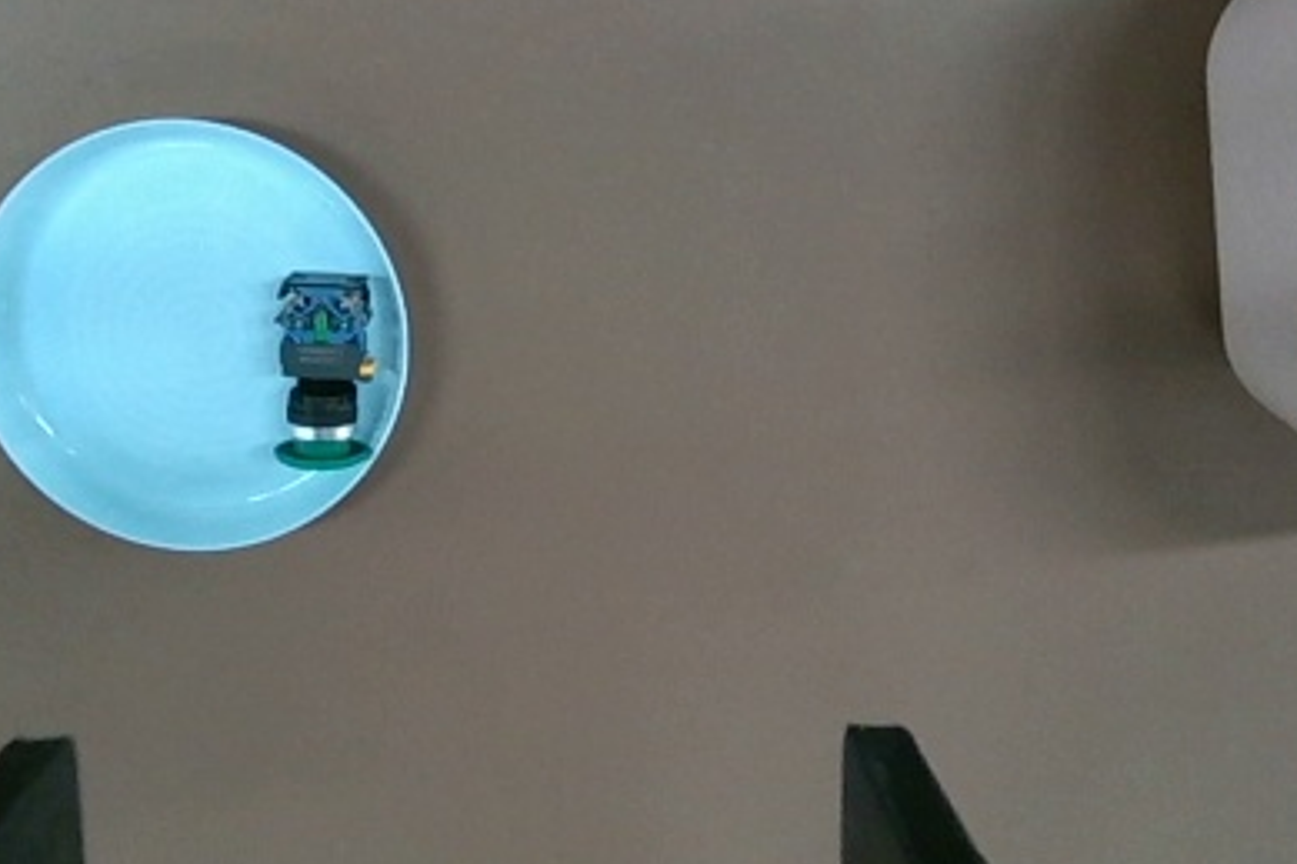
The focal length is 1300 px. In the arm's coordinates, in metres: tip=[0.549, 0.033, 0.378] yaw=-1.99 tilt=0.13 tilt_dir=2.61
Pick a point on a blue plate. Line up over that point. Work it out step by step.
Blue plate: at (111, 351)
Going straight down, the gripper lands at: (538, 218)
Error right in the image ≈ -0.183 m
Error up in the image ≈ -0.053 m
Image right, in the arm's axes = (cos(yaw), sin(yaw)) = (cos(-1.99), sin(-1.99)) = (-0.407, -0.913)
Image up, in the arm's axes = (-sin(yaw), cos(yaw)) = (0.913, -0.407)
Move = error right · image right + error up · image up = -0.183 · (-0.407, -0.913) + (-0.053) · (0.913, -0.407) = (0.026, 0.189) m
Target = tip + move = (0.549, 0.033) + (0.026, 0.189) = (0.575, 0.222) m
Distance to move = √(0.026² + 0.189²) = 0.191 m
Lined up to begin with (within 0.02 m)? 0.191 ≥ 0.02, so no
